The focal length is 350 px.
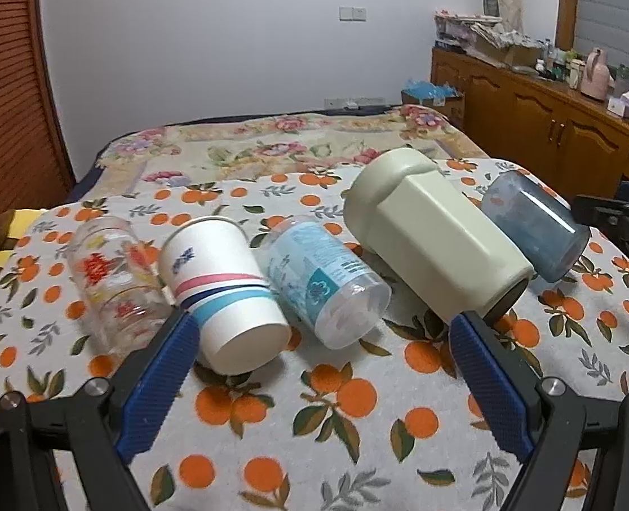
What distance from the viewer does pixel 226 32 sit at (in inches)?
66.13

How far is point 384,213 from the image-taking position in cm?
23.9

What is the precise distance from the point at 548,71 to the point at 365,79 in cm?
118.3

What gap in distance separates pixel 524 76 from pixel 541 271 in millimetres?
1605

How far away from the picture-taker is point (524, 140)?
1414mm

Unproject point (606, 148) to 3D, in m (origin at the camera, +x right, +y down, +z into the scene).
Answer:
(1.151, -0.386, 0.951)

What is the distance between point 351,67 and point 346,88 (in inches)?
5.82

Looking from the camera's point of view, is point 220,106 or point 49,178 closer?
point 49,178

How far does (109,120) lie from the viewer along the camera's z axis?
1831 millimetres

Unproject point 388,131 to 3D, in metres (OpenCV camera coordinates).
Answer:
(0.283, -0.474, 1.252)

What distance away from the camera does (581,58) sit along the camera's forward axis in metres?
1.22

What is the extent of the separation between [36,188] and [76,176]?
1466mm

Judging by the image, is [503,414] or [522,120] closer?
[503,414]

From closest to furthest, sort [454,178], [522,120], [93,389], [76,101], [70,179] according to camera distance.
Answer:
[93,389] → [454,178] → [70,179] → [522,120] → [76,101]

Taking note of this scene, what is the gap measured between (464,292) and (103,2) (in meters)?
2.29

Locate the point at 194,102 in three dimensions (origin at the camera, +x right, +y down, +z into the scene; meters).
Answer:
(-0.758, -0.937, 1.917)

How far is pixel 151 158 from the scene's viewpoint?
103.0 cm

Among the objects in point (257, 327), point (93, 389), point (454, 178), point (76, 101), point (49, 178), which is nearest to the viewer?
point (93, 389)

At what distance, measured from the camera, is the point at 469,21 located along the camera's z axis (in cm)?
152.5

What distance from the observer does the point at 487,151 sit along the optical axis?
1.71m

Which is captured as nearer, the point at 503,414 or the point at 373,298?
the point at 503,414

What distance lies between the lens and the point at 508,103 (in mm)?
1454

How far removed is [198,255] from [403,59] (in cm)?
232.4
